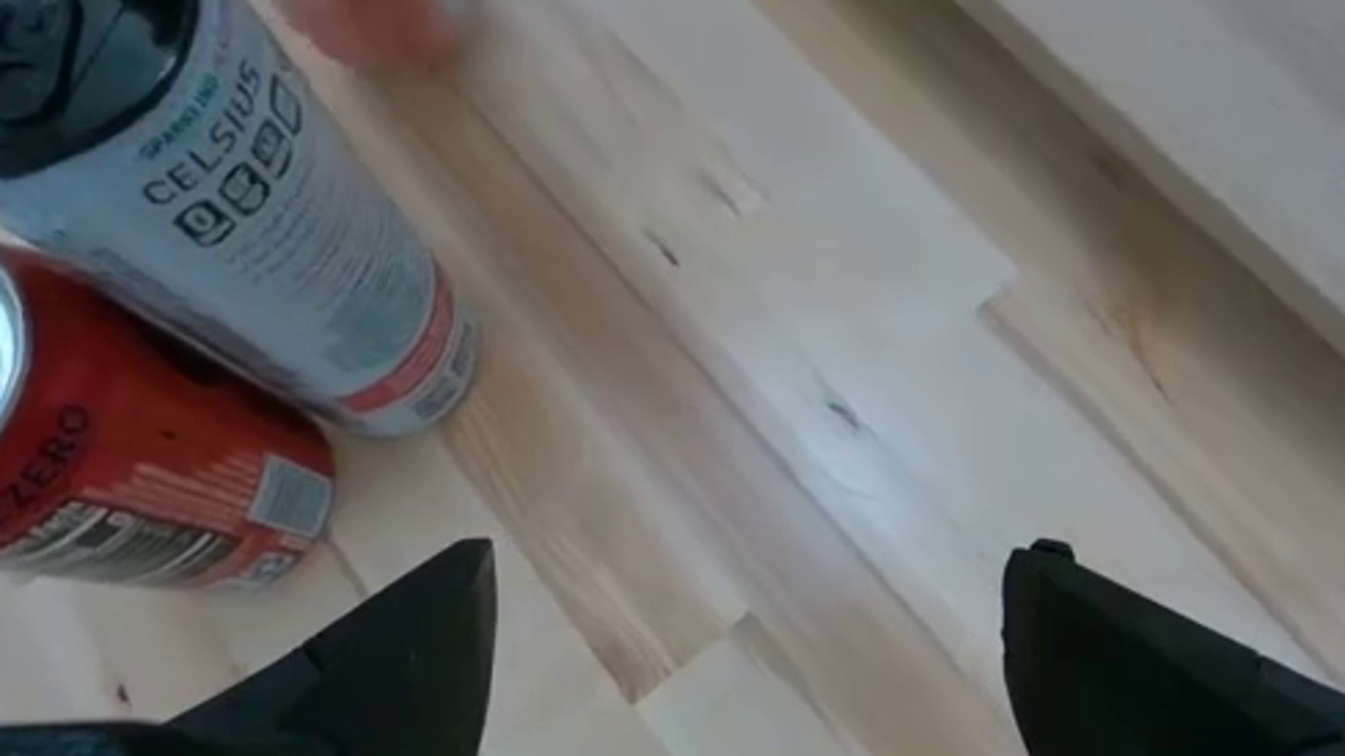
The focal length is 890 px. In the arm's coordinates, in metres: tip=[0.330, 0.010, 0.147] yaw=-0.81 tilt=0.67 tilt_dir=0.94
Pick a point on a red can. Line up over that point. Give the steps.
Red can: pixel (45, 471)
Spot straight below the gripper: (791, 659)
Gap right in the picture ≈ -0.136 m
Gap up in the picture ≈ 0.028 m
Picture right, in the arm's axes = (cos(yaw), sin(yaw)) = (cos(-0.81), sin(-0.81)) = (0.689, -0.724)
Picture up, in the arm's axes = (-sin(yaw), cos(yaw)) = (0.724, 0.689)
Move = gap right · picture right + gap up · picture up = -0.136 · (0.689, -0.724) + 0.028 · (0.724, 0.689) = (-0.073, 0.118) m
New position = tip + move = (0.330, 0.010) + (-0.073, 0.118) = (0.257, 0.128) m
Distance to move = √((-0.073)² + 0.118²) = 0.139 m
Lined up to begin with (within 0.02 m)? 0.139 ≥ 0.02, so no
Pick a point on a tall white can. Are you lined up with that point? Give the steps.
Tall white can: pixel (196, 169)
Spot straight below the gripper: (791, 659)
Gap right in the picture ≈ -0.093 m
Gap up in the picture ≈ 0.071 m
Picture right, in the arm's axes = (cos(yaw), sin(yaw)) = (cos(-0.81), sin(-0.81)) = (0.689, -0.724)
Picture up, in the arm's axes = (-sin(yaw), cos(yaw)) = (0.724, 0.689)
Move = gap right · picture right + gap up · picture up = -0.093 · (0.689, -0.724) + 0.071 · (0.724, 0.689) = (-0.013, 0.116) m
New position = tip + move = (0.330, 0.010) + (-0.013, 0.116) = (0.317, 0.126) m
Distance to move = √((-0.013)² + 0.116²) = 0.117 m
Lined up (within 0.02 m)? 0.117 ≥ 0.02, so no
